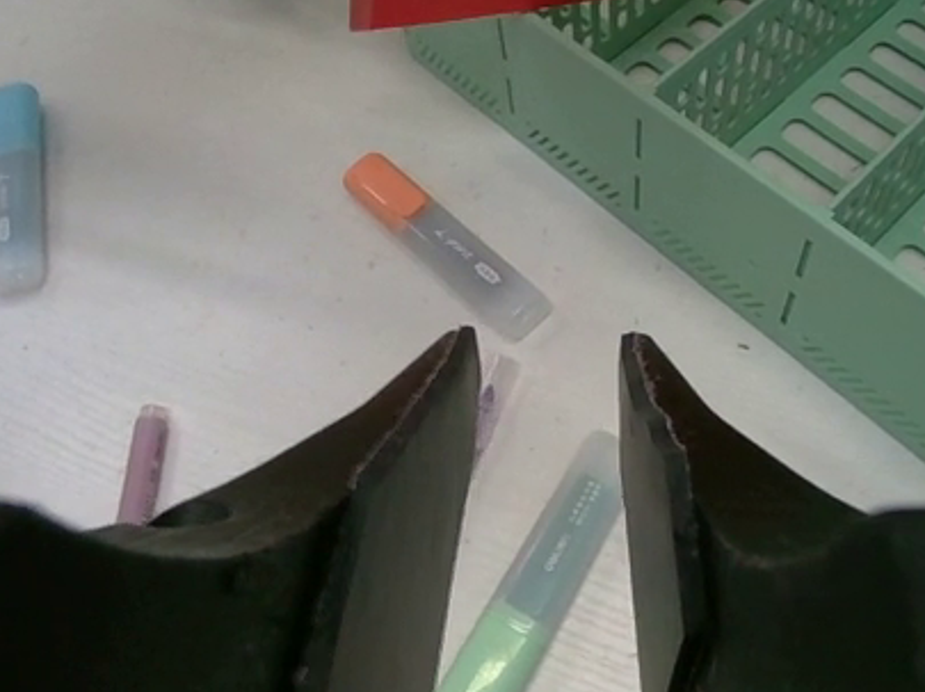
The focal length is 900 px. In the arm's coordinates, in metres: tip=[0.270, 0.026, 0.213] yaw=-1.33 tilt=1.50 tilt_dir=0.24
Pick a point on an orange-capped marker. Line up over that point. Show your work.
Orange-capped marker: at (489, 286)
Where the gripper would land: (585, 627)
Offset right in the picture ≈ -0.041 m
Offset up in the picture ≈ 0.136 m
Picture right, in the arm's axes = (cos(yaw), sin(yaw)) = (cos(-1.33), sin(-1.33)) = (0.238, -0.971)
Picture up, in the arm's axes = (-sin(yaw), cos(yaw)) = (0.971, 0.238)
Move = offset right · picture right + offset up · picture up = -0.041 · (0.238, -0.971) + 0.136 · (0.971, 0.238) = (0.122, 0.072) m
Goal = tip + move = (0.270, 0.026) + (0.122, 0.072) = (0.392, 0.098) m
Length of the move = √(0.122² + 0.072²) = 0.142 m
Lined up before moving (within 0.02 m)? 0.142 ≥ 0.02, so no
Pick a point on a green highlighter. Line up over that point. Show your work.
Green highlighter: at (501, 654)
Where the gripper would land: (585, 627)
Offset right in the picture ≈ -0.027 m
Offset up in the picture ≈ -0.011 m
Picture right, in the arm's axes = (cos(yaw), sin(yaw)) = (cos(-1.33), sin(-1.33)) = (0.238, -0.971)
Picture up, in the arm's axes = (-sin(yaw), cos(yaw)) = (0.971, 0.238)
Move = offset right · picture right + offset up · picture up = -0.027 · (0.238, -0.971) + (-0.011) · (0.971, 0.238) = (-0.017, 0.024) m
Goal = tip + move = (0.270, 0.026) + (-0.017, 0.024) = (0.253, 0.050) m
Length of the move = √((-0.017)² + 0.024²) = 0.029 m
Lined up before moving (within 0.02 m)? 0.029 ≥ 0.02, so no
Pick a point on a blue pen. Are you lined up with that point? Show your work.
Blue pen: at (14, 106)
Where the gripper would land: (585, 627)
Offset right in the picture ≈ -0.280 m
Offset up in the picture ≈ 0.236 m
Picture right, in the arm's axes = (cos(yaw), sin(yaw)) = (cos(-1.33), sin(-1.33)) = (0.238, -0.971)
Picture up, in the arm's axes = (-sin(yaw), cos(yaw)) = (0.971, 0.238)
Move = offset right · picture right + offset up · picture up = -0.280 · (0.238, -0.971) + 0.236 · (0.971, 0.238) = (0.163, 0.328) m
Goal = tip + move = (0.270, 0.026) + (0.163, 0.328) = (0.433, 0.354) m
Length of the move = √(0.163² + 0.328²) = 0.366 m
Lined up (within 0.02 m)? 0.366 ≥ 0.02, so no
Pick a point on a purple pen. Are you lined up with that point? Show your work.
Purple pen: at (151, 430)
Where the gripper would land: (585, 627)
Offset right in the picture ≈ -0.173 m
Offset up in the picture ≈ 0.073 m
Picture right, in the arm's axes = (cos(yaw), sin(yaw)) = (cos(-1.33), sin(-1.33)) = (0.238, -0.971)
Picture up, in the arm's axes = (-sin(yaw), cos(yaw)) = (0.971, 0.238)
Move = offset right · picture right + offset up · picture up = -0.173 · (0.238, -0.971) + 0.073 · (0.971, 0.238) = (0.030, 0.185) m
Goal = tip + move = (0.270, 0.026) + (0.030, 0.185) = (0.300, 0.211) m
Length of the move = √(0.030² + 0.185²) = 0.187 m
Lined up (within 0.02 m)? 0.187 ≥ 0.02, so no
